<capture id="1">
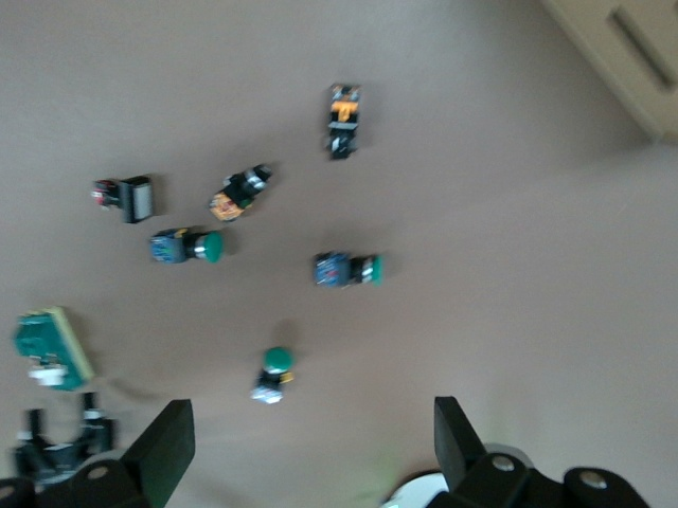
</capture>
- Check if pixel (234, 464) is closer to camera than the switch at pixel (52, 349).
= no
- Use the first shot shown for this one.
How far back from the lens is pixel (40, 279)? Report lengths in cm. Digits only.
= 54.2
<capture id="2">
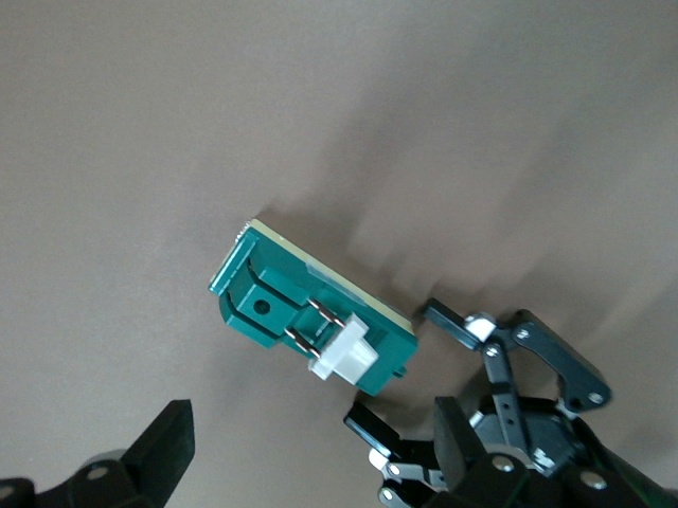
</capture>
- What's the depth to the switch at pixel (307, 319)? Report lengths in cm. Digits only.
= 22.6
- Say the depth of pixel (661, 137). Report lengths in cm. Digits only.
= 22.3
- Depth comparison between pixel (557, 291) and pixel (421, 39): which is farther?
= pixel (557, 291)
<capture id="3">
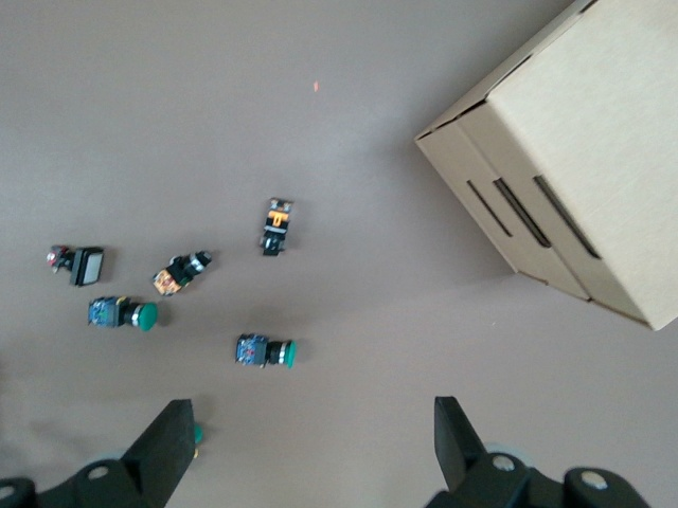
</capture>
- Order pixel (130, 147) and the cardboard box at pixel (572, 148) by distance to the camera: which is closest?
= cardboard box at pixel (572, 148)
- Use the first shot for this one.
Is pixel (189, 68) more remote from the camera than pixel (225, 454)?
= no
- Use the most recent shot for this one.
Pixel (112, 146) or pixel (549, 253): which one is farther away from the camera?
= pixel (112, 146)
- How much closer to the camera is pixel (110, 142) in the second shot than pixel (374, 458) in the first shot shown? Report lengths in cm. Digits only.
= 42.2
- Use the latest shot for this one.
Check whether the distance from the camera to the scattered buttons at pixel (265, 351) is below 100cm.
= yes
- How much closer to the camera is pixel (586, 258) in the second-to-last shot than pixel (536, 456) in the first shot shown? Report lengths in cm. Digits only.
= 39.1
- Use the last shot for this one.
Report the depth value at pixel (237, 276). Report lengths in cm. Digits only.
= 56.9
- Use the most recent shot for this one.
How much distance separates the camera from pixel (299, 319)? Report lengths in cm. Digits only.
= 58.2
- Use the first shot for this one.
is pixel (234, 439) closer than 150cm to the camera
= yes
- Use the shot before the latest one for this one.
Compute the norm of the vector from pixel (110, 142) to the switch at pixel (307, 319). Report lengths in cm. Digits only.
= 14.9
